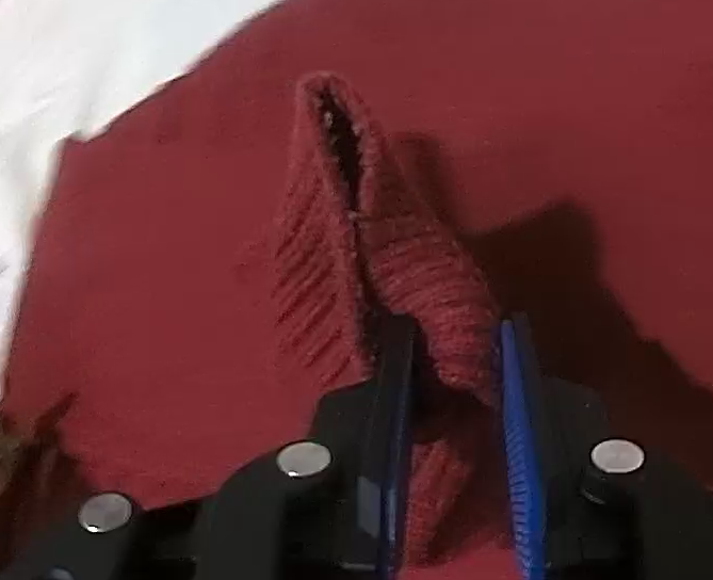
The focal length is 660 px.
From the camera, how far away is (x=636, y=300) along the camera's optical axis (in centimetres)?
18.6

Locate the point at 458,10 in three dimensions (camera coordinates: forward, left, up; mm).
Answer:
(255, -42, 117)

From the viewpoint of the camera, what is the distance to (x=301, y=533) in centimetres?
7.7

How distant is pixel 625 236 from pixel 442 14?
0.130m

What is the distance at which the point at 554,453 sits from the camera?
84mm

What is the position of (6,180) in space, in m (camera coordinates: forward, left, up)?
(0.428, 0.259, 0.067)

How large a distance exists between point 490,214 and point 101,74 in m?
0.316

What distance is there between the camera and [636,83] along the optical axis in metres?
0.202

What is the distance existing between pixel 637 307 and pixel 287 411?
0.130 m

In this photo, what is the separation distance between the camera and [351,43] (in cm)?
28.3

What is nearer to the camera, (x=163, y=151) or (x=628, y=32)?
(x=628, y=32)

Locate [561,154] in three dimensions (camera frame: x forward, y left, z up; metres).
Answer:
(0.214, -0.070, 0.046)

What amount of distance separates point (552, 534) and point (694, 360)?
0.404ft

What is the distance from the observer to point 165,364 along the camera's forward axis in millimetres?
284

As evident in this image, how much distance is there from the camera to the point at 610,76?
0.688 ft

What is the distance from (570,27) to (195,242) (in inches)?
7.47

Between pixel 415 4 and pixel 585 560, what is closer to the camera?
pixel 585 560

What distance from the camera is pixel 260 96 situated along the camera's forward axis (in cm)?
30.3

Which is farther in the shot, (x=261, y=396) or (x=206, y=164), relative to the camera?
(x=206, y=164)

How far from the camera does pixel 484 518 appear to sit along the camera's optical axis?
0.179 m

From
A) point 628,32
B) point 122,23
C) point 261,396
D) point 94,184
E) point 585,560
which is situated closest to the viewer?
point 585,560

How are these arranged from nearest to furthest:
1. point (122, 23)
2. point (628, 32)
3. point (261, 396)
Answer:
point (628, 32)
point (261, 396)
point (122, 23)

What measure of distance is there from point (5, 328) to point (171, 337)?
16.6 centimetres
